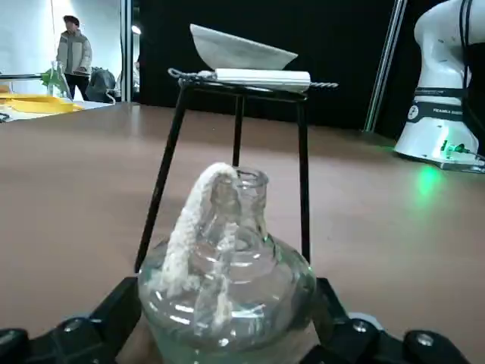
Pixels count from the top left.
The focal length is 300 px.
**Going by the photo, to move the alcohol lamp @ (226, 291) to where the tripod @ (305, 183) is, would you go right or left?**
right

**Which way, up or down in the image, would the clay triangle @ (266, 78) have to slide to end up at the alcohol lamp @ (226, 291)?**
down

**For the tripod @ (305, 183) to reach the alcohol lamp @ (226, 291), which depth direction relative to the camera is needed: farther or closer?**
closer

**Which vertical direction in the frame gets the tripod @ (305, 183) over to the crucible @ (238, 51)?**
up

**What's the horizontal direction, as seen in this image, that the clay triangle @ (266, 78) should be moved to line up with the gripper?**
left

